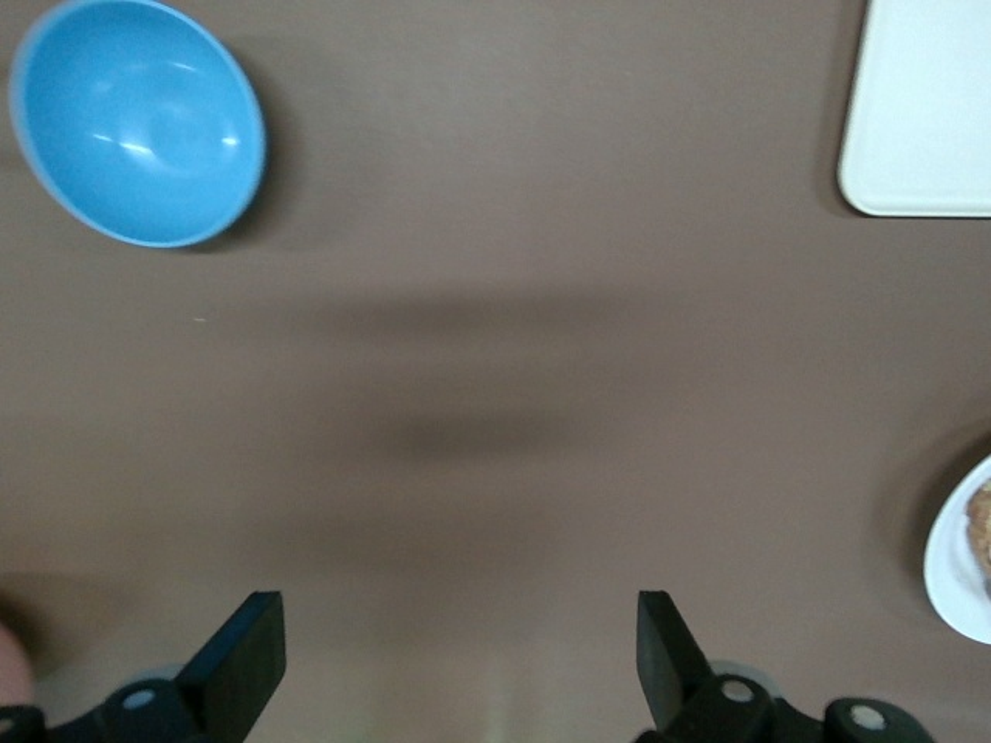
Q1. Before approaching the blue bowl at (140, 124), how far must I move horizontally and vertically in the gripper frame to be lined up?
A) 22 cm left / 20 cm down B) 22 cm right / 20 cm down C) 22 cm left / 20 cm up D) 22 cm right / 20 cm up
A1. C)

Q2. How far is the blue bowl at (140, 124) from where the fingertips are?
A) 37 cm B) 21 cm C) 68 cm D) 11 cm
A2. A)

